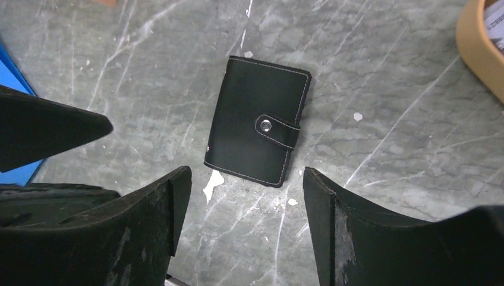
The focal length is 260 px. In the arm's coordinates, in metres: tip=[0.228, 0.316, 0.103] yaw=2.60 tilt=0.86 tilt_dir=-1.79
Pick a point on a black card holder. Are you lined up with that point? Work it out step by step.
Black card holder: pixel (254, 131)
Where the gripper would land, going straight down: (281, 158)
Error right in the picture ≈ -0.024 m
Error up in the picture ≈ 0.023 m
Picture right, in the arm's axes = (cos(yaw), sin(yaw)) = (cos(2.60), sin(2.60)) = (-0.857, 0.516)
Picture up, in the arm's axes = (-sin(yaw), cos(yaw)) = (-0.516, -0.857)
Move = error right × picture right + error up × picture up = -0.024 × (-0.857, 0.516) + 0.023 × (-0.516, -0.857) = (0.009, -0.032) m
New position = tip + move = (0.228, 0.316) + (0.009, -0.032) = (0.237, 0.284) m
Distance to move = √(0.009² + (-0.032)²) = 0.033 m
Lined up (within 0.02 m)? 0.033 ≥ 0.02, so no
